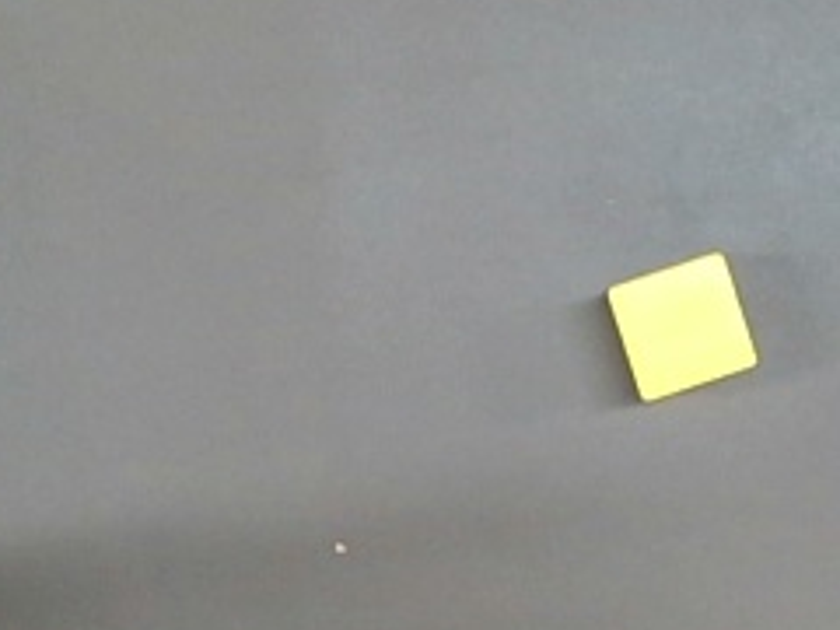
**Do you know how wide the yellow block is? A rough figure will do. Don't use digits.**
Two inches

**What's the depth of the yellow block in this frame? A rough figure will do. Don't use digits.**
Twenty-two inches

